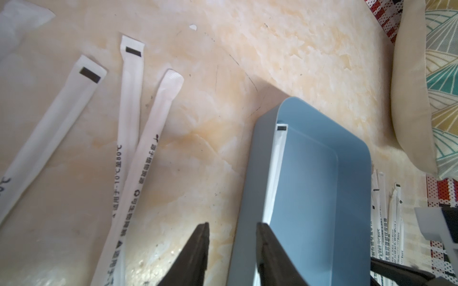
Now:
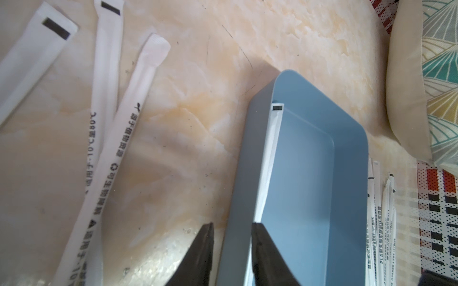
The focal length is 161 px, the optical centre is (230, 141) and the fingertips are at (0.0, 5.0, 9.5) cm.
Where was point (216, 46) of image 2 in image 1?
[224, 74]
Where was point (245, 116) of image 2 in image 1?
[251, 137]
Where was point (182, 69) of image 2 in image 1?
[194, 99]
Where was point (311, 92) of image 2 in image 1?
[314, 114]
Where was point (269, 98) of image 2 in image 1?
[273, 122]
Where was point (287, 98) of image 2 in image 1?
[291, 118]
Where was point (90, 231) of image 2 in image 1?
[117, 250]
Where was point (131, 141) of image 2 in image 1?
[150, 168]
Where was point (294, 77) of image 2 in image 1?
[297, 102]
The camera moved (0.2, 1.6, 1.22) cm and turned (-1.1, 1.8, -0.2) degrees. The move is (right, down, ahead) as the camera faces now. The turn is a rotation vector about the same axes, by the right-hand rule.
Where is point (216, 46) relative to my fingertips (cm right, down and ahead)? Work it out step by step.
Match in image 1: (224, 74)
Lens distortion: small
Without the rotation = (224, 74) rotated by (1.1, -1.8, 0.2) degrees = (219, 70)
Shift in y = 70 - 46 = 24 px
Pixels from centre = 70 - 141 = -71 px
Depth = (focal length · move down - pixels from centre · move ahead) / shift = (161 · 1.6 - (-71) · 1.22) / 24 = (257.6 - (-86.62)) / 24 = 344.22 / 24 = 14.3 cm
Right of the camera ≈ -1.3 cm
Down from the camera ≈ -7.9 cm
From the fingertips = (right, down, depth) - fingertips = (-1.3, -7.9, 14.3) - (0.0, 5.0, 9.5) = (-1.3, -12.9, 4.8) cm
Is that point where the fingertips would close? no
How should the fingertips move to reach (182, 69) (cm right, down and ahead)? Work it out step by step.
Match in image 1: (194, 99)
Lens distortion: small
Without the rotation = (194, 99) rotated by (1.1, -1.8, 0.2) degrees = (189, 95)
Shift in y = 95 - 69 = 26 px
Pixels from centre = 95 - 141 = -46 px
Depth = (focal length · move down - pixels from centre · move ahead) / shift = (161 · 1.6 - (-46) · 1.22) / 26 = (257.6 - (-56.12)) / 26 = 313.72 / 26 = 12.1 cm
Right of the camera ≈ -3.6 cm
Down from the camera ≈ -5.0 cm
From the fingertips = (right, down, depth) - fingertips = (-3.6, -5.0, 12.1) - (0.0, 5.0, 9.5) = (-3.6, -10.0, 2.6) cm
Is that point where the fingertips would close? no
